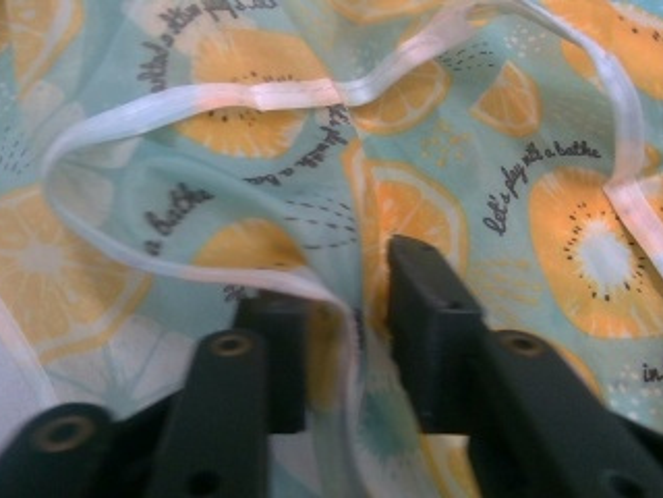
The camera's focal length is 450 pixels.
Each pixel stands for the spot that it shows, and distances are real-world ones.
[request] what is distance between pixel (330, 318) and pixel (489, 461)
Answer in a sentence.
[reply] My estimate is 36mm.
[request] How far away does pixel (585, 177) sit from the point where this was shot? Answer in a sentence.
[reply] It's about 122mm away.
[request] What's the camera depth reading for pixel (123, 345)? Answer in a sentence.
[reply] The camera is 88mm from pixel (123, 345).
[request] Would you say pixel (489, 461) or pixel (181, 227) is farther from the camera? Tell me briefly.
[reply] Pixel (181, 227), I'd say.
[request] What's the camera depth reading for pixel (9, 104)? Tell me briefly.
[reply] About 108mm from the camera.
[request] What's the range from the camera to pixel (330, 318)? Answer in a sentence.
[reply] It's 87mm away.
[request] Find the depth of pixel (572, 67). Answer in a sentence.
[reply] The camera is 122mm from pixel (572, 67).
